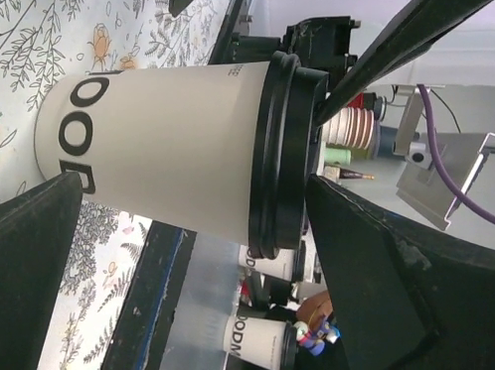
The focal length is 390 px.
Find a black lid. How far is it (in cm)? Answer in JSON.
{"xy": [294, 87], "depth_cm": 14.1}
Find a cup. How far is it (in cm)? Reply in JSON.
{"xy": [199, 147], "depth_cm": 14.4}
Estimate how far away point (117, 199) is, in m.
0.171
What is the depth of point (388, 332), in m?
0.087
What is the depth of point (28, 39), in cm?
16.8
